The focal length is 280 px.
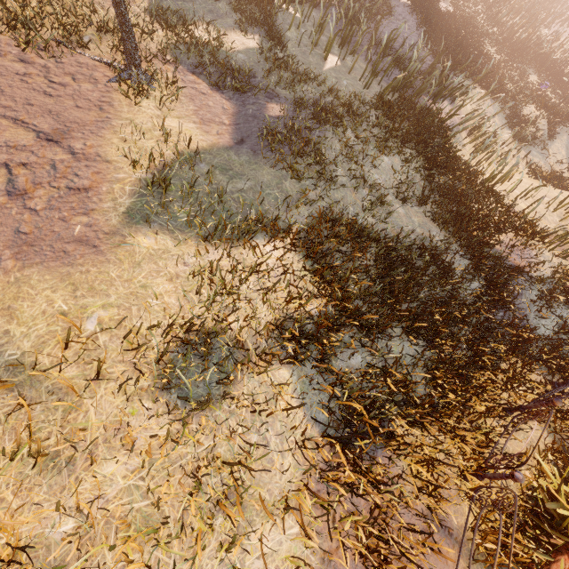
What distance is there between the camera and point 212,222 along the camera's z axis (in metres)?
4.47

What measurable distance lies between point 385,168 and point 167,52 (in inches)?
252

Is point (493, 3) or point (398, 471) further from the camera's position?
point (493, 3)

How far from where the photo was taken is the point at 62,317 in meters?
3.00

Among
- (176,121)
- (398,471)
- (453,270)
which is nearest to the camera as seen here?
(398,471)

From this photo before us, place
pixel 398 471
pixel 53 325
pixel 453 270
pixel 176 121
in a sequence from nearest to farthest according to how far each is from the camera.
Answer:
pixel 53 325 < pixel 398 471 < pixel 176 121 < pixel 453 270

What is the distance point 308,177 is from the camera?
20.2ft

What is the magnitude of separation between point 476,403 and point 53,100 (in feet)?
33.3

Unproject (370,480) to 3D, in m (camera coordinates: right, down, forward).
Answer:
(1.15, 2.63, 3.81)

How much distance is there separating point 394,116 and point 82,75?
27.2 ft

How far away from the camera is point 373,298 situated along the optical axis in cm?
541

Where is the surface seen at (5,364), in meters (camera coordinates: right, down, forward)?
(-2.95, 0.85, 3.02)

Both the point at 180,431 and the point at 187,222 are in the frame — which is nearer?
the point at 180,431

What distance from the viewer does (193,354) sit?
3.58m

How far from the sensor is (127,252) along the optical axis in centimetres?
410

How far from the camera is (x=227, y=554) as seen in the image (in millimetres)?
2848

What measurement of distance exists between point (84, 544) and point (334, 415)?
2874mm

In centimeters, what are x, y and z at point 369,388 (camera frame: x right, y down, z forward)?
(133, 164, 445)

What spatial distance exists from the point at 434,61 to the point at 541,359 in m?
12.2

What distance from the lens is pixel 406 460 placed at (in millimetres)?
4543

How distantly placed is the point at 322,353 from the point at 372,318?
1.51m

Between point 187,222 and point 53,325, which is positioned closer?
point 53,325

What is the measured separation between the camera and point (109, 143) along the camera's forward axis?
5.13 meters
